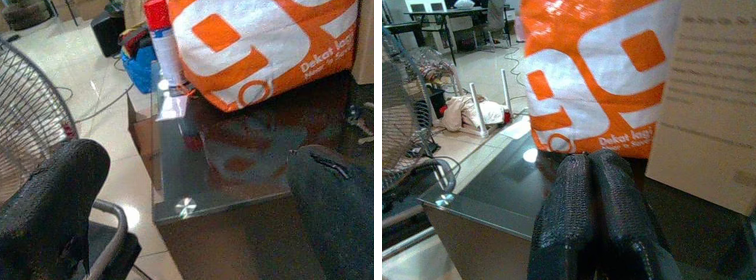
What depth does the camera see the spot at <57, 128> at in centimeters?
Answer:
43.3 centimetres
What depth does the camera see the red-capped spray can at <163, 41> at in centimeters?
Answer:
57.8 centimetres
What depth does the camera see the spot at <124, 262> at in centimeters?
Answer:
53.6 centimetres
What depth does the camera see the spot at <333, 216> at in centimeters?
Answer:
7.7 centimetres
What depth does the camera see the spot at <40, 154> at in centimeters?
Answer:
42.3 centimetres
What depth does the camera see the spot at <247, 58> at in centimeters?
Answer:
47.0 centimetres
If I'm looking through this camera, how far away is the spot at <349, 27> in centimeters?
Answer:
47.5 centimetres
